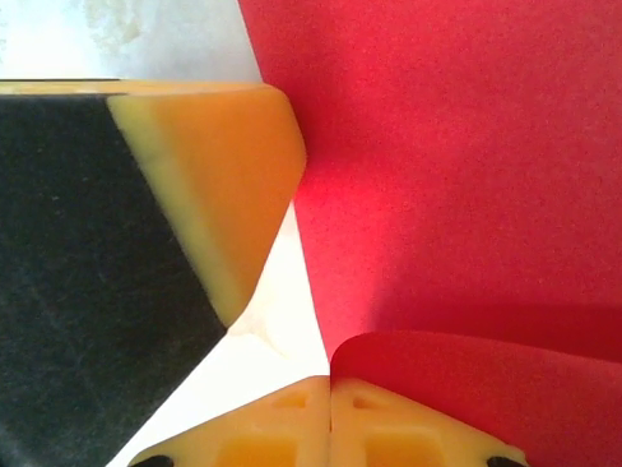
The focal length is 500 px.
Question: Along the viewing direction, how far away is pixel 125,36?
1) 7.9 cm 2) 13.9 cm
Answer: 2

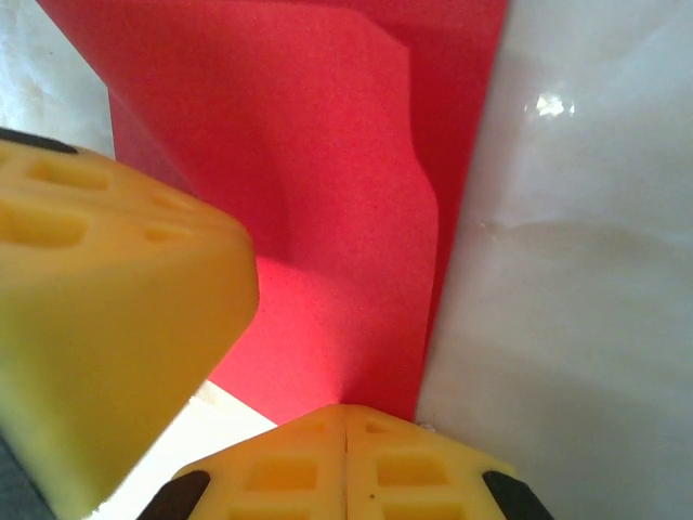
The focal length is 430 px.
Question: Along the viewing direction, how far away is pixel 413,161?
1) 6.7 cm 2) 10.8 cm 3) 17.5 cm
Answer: 1

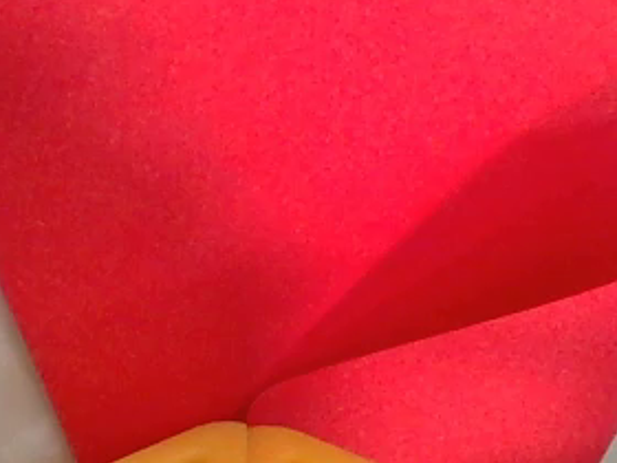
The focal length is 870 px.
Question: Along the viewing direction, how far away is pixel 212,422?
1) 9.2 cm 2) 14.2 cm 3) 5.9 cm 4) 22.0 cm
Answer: 1

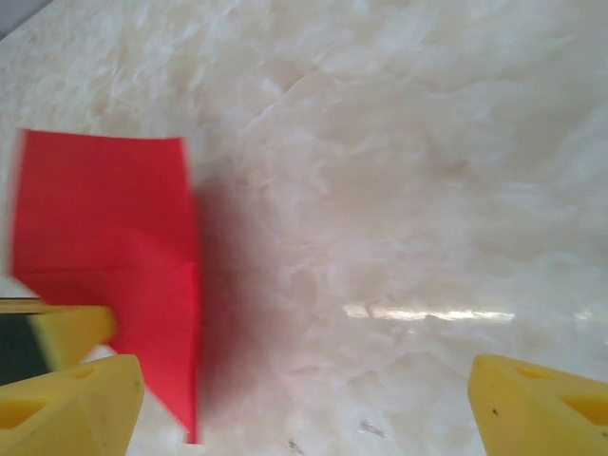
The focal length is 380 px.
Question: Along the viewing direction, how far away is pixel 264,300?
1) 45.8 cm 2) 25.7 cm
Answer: 2

